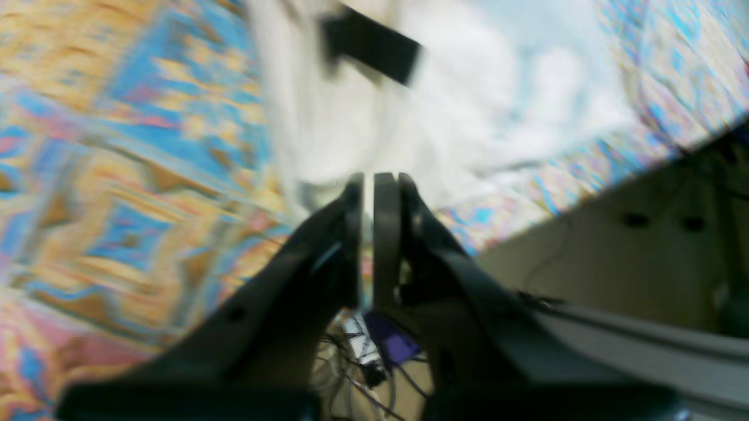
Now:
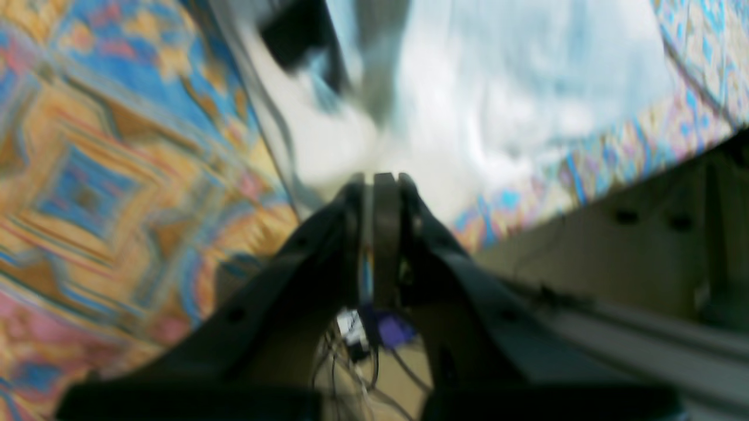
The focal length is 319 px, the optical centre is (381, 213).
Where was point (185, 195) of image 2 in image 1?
[208, 232]
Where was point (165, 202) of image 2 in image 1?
[193, 239]
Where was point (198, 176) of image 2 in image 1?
[217, 217]
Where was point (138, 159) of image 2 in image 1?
[170, 207]
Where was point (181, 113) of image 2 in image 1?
[202, 166]
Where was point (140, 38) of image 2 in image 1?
[170, 110]
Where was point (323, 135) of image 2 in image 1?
[319, 175]
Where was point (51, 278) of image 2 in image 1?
[104, 307]
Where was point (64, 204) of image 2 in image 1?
[113, 247]
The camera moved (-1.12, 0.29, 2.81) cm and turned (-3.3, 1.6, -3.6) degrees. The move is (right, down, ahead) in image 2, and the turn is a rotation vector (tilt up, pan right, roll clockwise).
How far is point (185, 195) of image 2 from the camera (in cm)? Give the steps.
Match in image 1: (208, 232)
Lens distortion: small
With the camera's turn undone = (208, 232) rotated by (3.3, -1.6, 3.6) degrees = (196, 202)
Disparity in x = 196 - 185 = 11 px
Pixels from centre = 196 - 381 = -185 px
Depth = (focal length * move right - pixels from centre * move ahead) / disparity = (319 * (-1.12) - (-185) * 2.81) / 11 = (-357.28 - (-519.85)) / 11 = 162.57 / 11 = 14.8 cm
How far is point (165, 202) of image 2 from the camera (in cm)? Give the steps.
Match in image 1: (193, 239)
Lens distortion: small
With the camera's turn undone = (193, 239) rotated by (3.3, -1.6, 3.6) degrees = (180, 209)
Disparity in x = 180 - 165 = 15 px
Pixels from centre = 180 - 381 = -201 px
Depth = (focal length * move right - pixels from centre * move ahead) / disparity = (319 * (-1.12) - (-201) * 2.81) / 15 = (-357.28 - (-564.81)) / 15 = 207.53 / 15 = 13.8 cm
